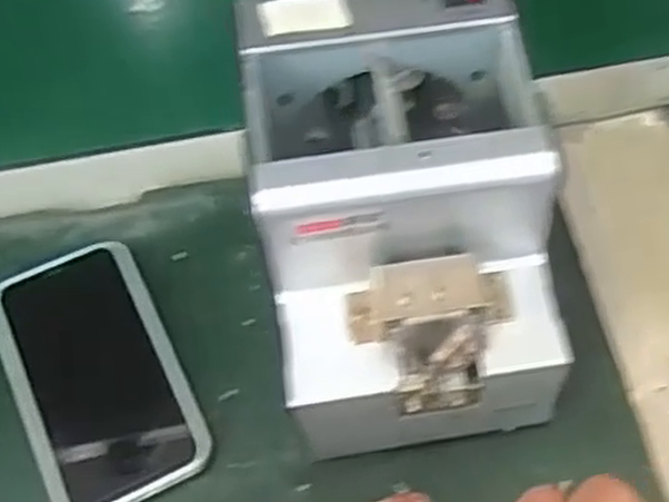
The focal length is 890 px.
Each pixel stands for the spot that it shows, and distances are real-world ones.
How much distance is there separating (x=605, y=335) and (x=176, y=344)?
8.96 inches

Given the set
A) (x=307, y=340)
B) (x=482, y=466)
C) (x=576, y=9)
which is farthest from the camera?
(x=576, y=9)

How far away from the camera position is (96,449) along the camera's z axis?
450 mm

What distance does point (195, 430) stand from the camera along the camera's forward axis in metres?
0.447

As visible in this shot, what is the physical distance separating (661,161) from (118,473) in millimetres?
350

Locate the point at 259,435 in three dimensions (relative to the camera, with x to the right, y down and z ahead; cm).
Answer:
(-3.8, 9.6, 46.5)

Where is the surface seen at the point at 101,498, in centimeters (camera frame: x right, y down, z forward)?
(-11.0, 11.9, 43.8)

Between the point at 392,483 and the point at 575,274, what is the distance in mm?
154

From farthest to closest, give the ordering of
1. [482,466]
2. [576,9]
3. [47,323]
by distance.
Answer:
[576,9] → [47,323] → [482,466]

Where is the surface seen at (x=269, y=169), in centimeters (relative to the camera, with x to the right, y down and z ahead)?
(-2.5, -3.2, 35.6)

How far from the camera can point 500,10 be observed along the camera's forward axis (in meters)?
0.393

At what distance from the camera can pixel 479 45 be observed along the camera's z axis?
41.4 centimetres

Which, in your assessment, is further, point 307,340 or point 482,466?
point 482,466

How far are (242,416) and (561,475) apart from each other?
166 mm

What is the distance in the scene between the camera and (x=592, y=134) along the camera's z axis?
1.733 feet

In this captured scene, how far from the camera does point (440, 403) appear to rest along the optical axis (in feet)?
1.279

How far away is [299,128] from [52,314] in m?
0.169

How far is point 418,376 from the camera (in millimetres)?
380

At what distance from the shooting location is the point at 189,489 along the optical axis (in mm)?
451

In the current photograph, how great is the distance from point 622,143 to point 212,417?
0.286m

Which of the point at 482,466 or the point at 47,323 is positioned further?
the point at 47,323

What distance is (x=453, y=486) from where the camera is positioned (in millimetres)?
435

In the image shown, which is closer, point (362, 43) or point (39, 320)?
point (362, 43)
